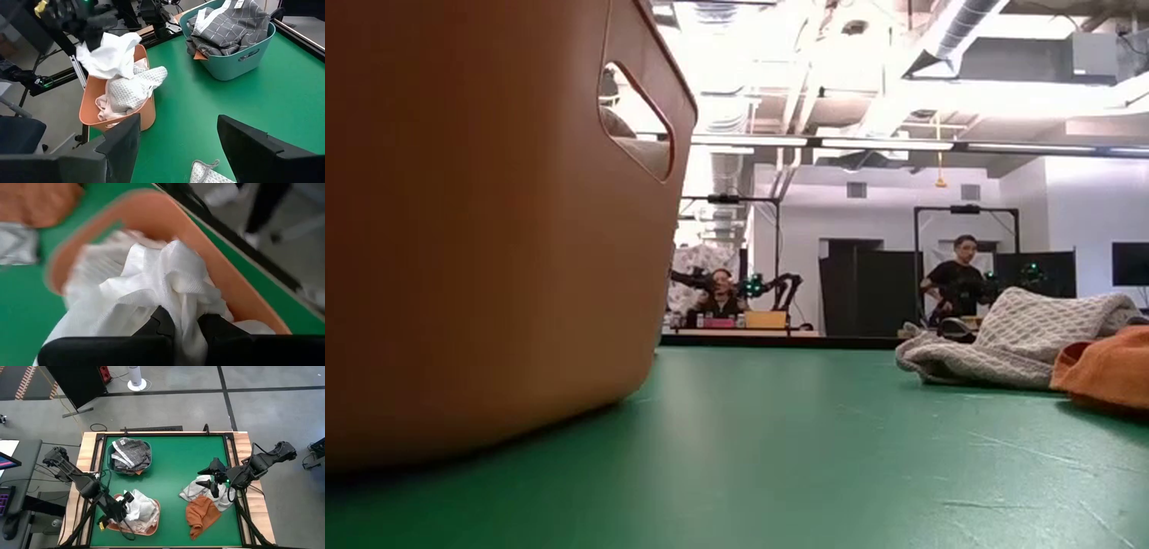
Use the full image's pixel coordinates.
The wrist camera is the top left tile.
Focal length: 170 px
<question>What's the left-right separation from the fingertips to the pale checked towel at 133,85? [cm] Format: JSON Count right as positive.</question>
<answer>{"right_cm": -8.9}</answer>
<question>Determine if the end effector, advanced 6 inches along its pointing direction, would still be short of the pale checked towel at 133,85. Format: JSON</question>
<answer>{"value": true}</answer>
